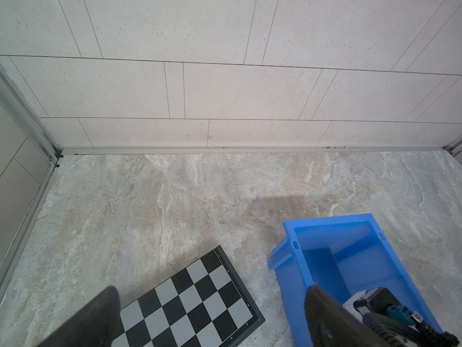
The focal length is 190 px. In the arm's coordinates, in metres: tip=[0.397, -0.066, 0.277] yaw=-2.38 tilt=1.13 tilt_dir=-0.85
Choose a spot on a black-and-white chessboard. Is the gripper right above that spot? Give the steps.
Black-and-white chessboard: pixel (193, 300)
Spot straight below the gripper: (202, 321)
Error right in the picture: about -0.015 m
Error up in the picture: about 0.024 m
Picture right, in the arm's axes = (cos(yaw), sin(yaw)) = (cos(-2.38), sin(-2.38)) = (-0.724, -0.690)
Picture up, in the arm's axes = (-sin(yaw), cos(yaw)) = (0.690, -0.724)
Move = error right * picture right + error up * picture up = -0.015 * (-0.724, -0.690) + 0.024 * (0.690, -0.724) = (0.027, -0.007) m
Target = tip + move = (0.397, -0.066) + (0.027, -0.007) = (0.424, -0.073) m
Length of the move = sqrt(0.027^2 + (-0.007)^2) = 0.028 m
Lined up (within 0.02 m)? 0.028 >= 0.02, so no
